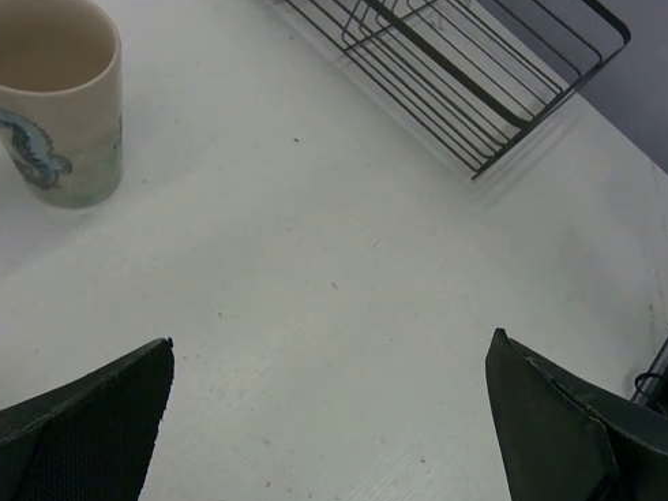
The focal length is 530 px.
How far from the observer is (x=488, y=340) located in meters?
0.477

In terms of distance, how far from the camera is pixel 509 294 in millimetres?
508

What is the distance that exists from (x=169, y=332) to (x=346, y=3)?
0.450 meters

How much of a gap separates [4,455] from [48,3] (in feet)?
1.187

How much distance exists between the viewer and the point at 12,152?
1.229ft

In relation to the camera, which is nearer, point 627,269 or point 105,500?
point 105,500

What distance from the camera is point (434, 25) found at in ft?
2.194

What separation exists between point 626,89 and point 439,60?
1.200ft

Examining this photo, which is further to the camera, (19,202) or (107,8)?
(107,8)

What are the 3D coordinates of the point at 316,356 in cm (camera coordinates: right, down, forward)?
(-1.4, 8.6, 42.8)

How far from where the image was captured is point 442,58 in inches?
18.67

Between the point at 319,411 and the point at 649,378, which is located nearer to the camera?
the point at 319,411

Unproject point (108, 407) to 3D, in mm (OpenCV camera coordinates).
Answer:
(-47, 33, 110)

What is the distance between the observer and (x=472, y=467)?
0.416 metres

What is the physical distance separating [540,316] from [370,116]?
0.880ft

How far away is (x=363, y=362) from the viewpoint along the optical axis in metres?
0.436

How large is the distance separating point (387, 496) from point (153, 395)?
0.308 metres

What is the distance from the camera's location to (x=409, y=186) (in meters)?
0.538

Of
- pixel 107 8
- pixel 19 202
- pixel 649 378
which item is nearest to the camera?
pixel 19 202

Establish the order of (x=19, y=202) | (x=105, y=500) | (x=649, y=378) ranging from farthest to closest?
(x=649, y=378)
(x=19, y=202)
(x=105, y=500)

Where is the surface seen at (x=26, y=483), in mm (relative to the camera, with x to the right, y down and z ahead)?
(-49, 37, 84)

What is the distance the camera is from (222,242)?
45.6 centimetres

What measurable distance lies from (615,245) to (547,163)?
0.120 metres
